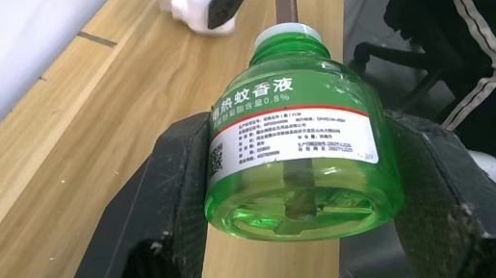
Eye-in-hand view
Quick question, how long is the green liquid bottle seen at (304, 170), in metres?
0.055 metres
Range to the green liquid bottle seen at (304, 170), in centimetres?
6.6 centimetres
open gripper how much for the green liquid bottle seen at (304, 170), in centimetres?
3.6 centimetres
